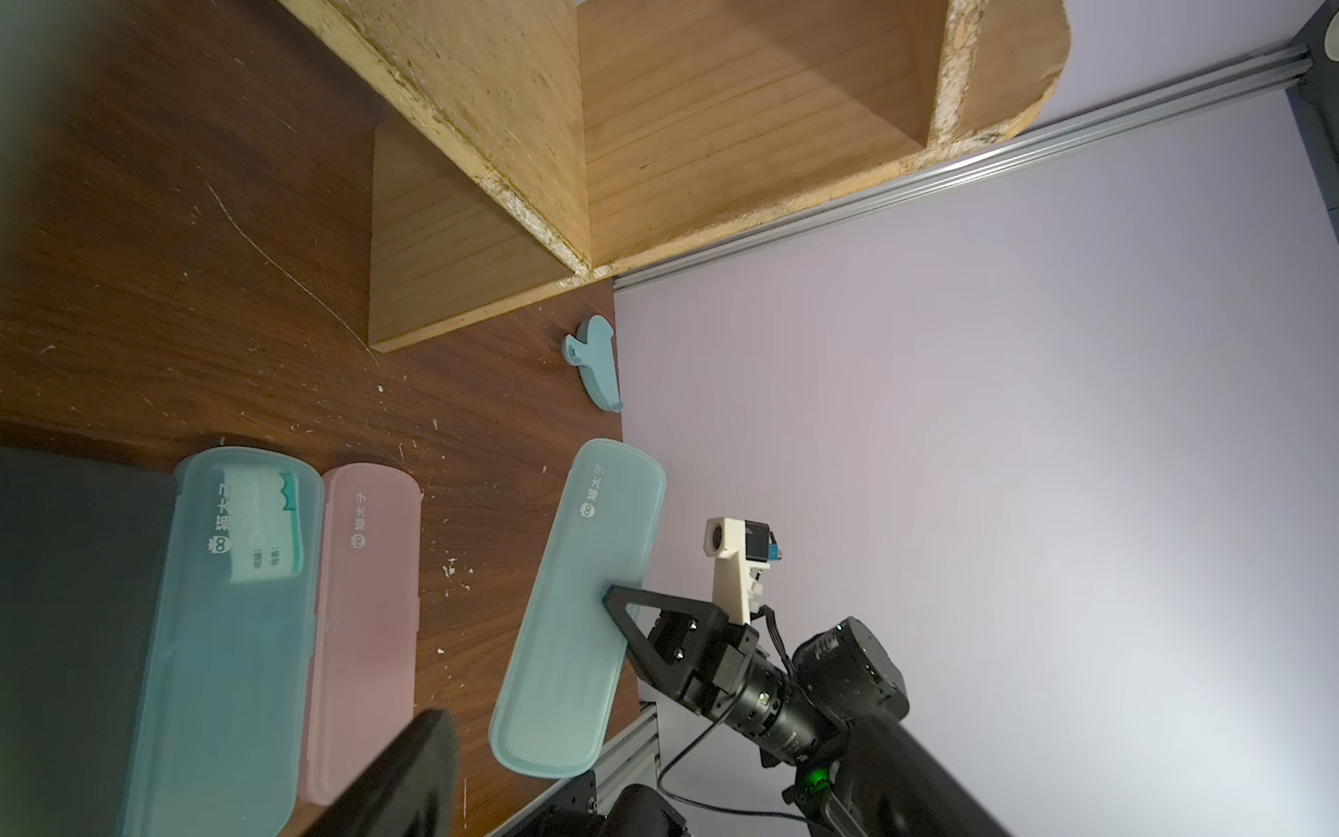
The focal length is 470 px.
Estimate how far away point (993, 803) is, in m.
0.588
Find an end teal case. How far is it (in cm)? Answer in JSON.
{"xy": [216, 748], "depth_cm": 26.1}
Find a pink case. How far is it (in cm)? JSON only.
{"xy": [360, 692], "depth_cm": 33.8}
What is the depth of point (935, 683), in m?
0.630
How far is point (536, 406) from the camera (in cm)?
60.3
